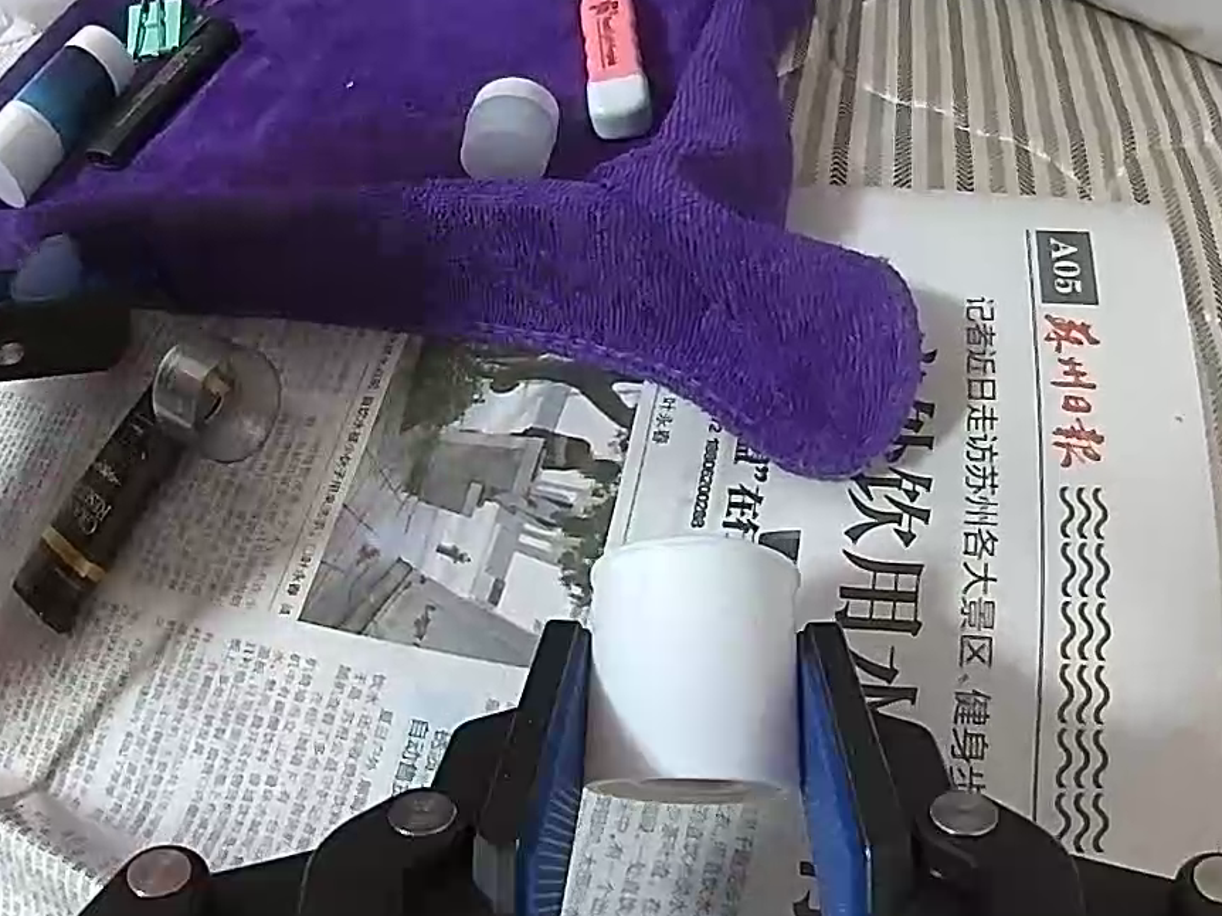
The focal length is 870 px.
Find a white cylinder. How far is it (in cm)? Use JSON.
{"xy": [693, 705], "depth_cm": 9.9}
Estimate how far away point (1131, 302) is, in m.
0.167
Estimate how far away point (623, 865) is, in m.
0.126
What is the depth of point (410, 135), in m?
0.234
